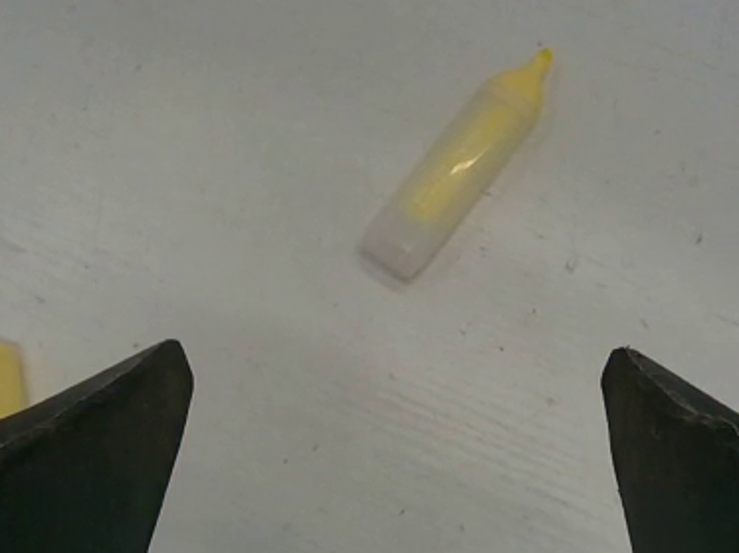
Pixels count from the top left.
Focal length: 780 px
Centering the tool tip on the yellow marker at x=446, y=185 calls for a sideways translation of 12 mm to the right.
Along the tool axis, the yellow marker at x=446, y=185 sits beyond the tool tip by 115 mm.
